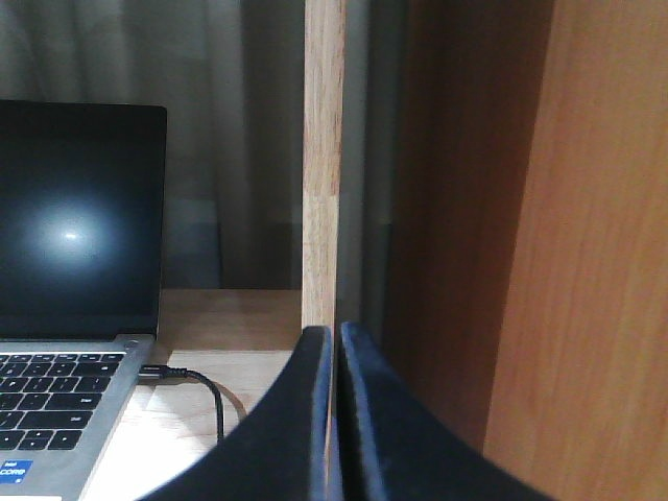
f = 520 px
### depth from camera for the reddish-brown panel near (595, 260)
32.2cm

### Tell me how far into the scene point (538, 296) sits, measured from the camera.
37.9cm

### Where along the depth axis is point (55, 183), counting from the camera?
48.4cm

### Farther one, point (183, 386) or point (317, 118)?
point (183, 386)

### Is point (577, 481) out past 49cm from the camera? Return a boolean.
false

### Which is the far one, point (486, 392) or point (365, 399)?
point (486, 392)

